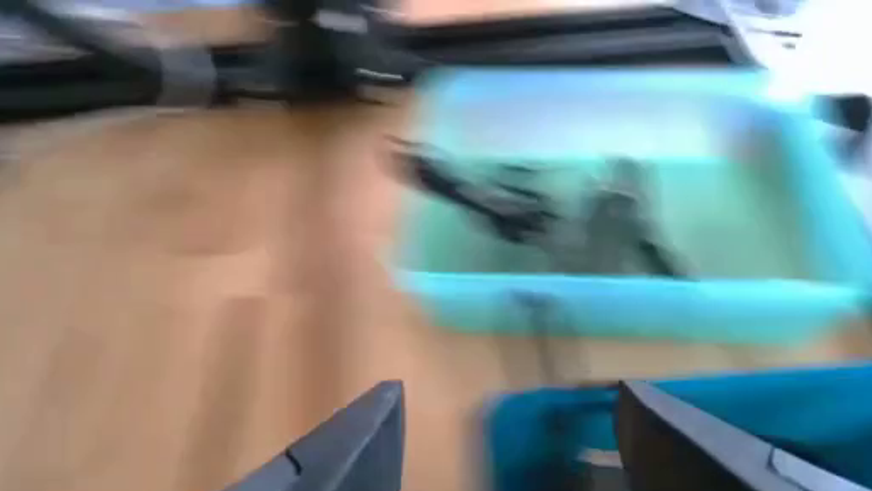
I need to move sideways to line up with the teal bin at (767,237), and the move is 19.1 cm to the right.
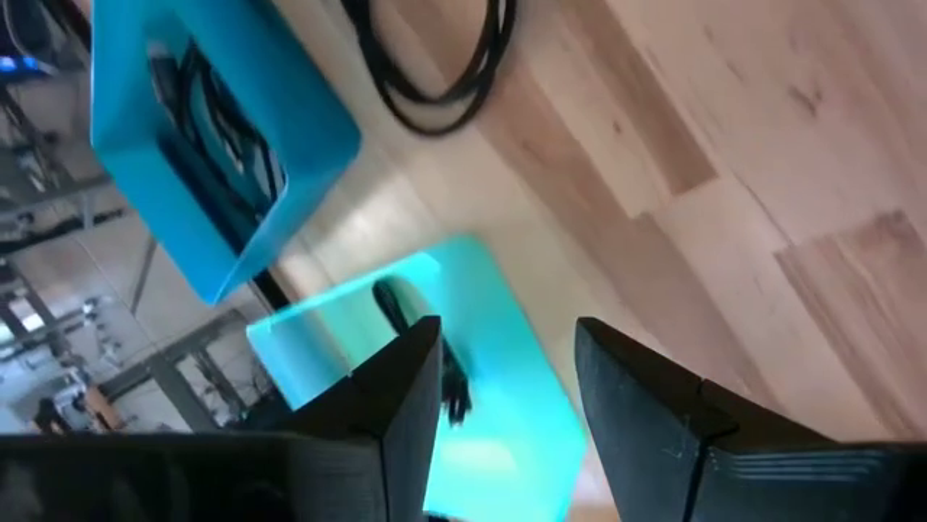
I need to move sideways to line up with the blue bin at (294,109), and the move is 11.3 cm to the left.
